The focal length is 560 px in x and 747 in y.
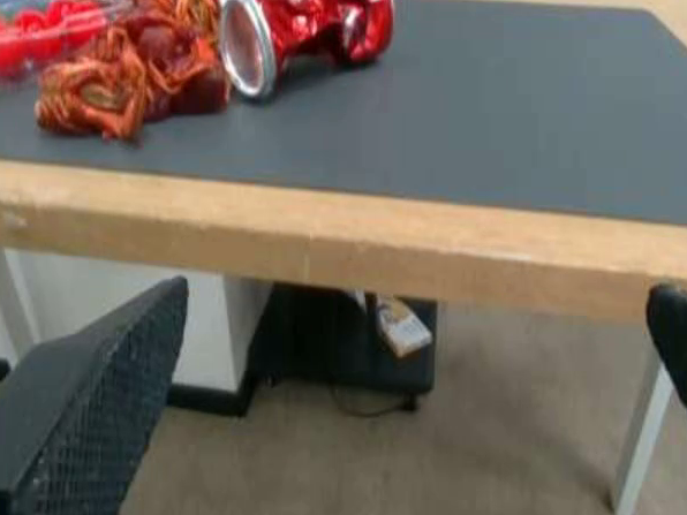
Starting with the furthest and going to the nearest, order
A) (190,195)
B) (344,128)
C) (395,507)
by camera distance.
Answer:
(395,507) → (344,128) → (190,195)

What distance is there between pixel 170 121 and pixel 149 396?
0.860 feet

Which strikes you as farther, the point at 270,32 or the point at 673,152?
the point at 270,32

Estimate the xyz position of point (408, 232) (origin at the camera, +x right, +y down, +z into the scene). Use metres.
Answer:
(0.028, -0.008, 0.236)

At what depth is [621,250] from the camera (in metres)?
0.22

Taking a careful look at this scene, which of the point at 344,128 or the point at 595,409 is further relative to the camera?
the point at 595,409

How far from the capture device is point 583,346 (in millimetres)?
1375

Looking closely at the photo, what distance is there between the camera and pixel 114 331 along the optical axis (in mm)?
87

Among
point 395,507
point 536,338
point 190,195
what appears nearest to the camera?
point 190,195

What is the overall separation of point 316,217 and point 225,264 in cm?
4.5

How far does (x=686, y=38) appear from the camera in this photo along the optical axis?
17.31 inches

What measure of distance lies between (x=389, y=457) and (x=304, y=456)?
17.0 cm

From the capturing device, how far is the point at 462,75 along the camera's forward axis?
1.264ft

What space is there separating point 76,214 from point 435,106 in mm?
202

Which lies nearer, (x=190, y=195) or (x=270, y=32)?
(x=190, y=195)

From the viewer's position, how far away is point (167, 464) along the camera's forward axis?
44.01 inches

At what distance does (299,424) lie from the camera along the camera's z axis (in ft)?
3.92

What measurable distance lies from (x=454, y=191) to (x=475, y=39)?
229mm

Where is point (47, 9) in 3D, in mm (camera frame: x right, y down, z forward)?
(-221, -139, 428)

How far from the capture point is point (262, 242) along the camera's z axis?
246 mm

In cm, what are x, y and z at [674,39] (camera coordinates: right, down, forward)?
(26.7, -13.1, 43.8)

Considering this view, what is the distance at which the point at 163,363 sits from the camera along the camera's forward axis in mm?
100

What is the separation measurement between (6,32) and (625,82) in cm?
41.3
